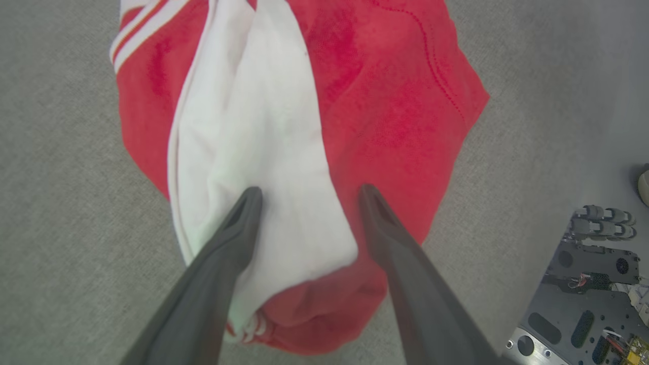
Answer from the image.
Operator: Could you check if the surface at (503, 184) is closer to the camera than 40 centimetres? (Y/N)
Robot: Y
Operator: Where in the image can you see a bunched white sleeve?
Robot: (254, 151)
